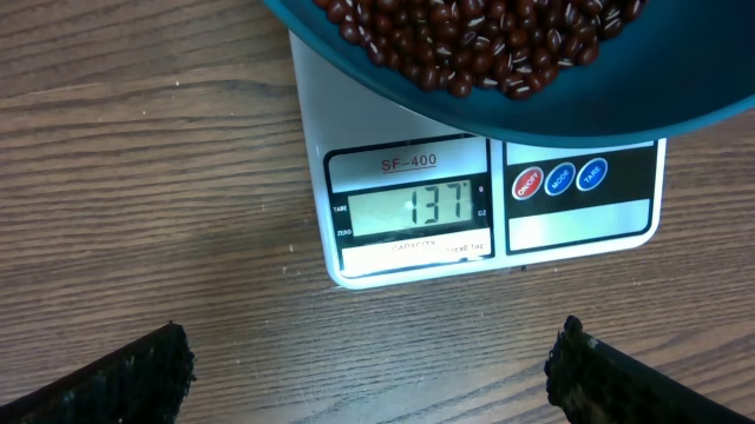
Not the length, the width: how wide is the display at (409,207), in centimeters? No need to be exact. I'd say 2cm.
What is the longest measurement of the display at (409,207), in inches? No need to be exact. Probably 2in.
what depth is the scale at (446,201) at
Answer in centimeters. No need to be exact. Its depth is about 16cm.
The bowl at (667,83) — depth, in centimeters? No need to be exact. The camera is 10cm from the bowl at (667,83).
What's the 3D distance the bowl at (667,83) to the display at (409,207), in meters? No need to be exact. It's about 0.09m.
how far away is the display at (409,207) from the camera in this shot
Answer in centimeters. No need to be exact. 16cm.
